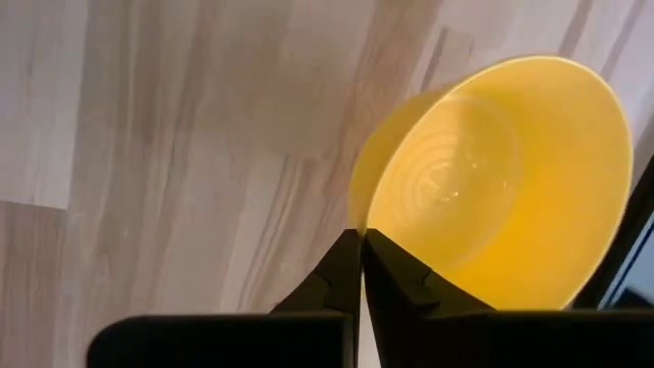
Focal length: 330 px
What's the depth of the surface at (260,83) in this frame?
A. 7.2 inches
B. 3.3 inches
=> A.
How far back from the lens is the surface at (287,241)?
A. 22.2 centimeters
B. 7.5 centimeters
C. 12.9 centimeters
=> A.
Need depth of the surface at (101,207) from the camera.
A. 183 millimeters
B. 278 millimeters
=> A.
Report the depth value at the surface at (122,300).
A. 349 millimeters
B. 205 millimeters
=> B.
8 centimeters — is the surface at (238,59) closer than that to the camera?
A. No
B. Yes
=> A.
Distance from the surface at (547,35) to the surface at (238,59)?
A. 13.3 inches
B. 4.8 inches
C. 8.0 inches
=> C.
